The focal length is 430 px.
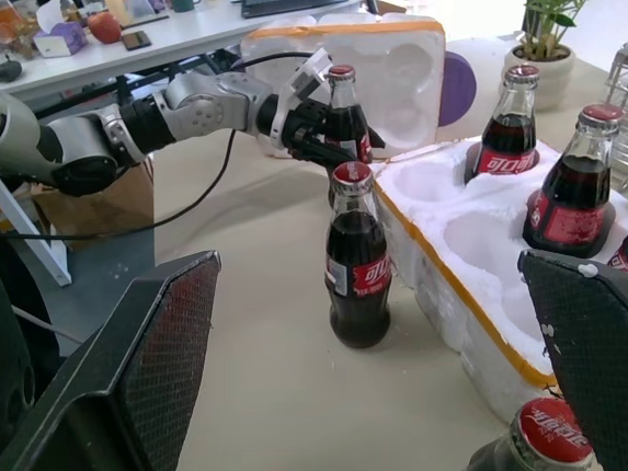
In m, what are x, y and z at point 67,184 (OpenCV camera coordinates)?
(-0.254, -0.053, 0.439)

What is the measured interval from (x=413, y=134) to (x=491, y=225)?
239 mm

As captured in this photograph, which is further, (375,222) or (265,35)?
(265,35)

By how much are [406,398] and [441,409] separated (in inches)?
1.12

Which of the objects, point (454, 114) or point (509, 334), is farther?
point (454, 114)

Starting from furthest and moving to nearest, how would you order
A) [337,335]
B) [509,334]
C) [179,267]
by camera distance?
[337,335] > [509,334] > [179,267]

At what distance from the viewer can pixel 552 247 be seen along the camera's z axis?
1.138 feet

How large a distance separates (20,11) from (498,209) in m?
1.587

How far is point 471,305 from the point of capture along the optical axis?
302 mm

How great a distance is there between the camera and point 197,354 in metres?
0.083

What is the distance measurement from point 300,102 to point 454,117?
0.882 ft

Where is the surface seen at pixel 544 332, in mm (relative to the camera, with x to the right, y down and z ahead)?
(49, 21, 91)

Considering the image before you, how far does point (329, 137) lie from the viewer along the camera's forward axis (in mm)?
472

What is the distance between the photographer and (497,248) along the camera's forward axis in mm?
370

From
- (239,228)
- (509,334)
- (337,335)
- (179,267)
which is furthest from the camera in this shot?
(239,228)

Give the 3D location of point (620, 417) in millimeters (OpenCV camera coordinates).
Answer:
(49, 29, 68)

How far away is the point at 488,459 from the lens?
20.4cm

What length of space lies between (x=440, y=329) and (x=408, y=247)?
0.256 ft

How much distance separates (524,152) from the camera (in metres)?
0.403

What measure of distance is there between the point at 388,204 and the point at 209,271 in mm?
322

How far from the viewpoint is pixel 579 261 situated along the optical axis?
0.086 meters

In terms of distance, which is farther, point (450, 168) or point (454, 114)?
point (454, 114)

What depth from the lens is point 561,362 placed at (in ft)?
0.277
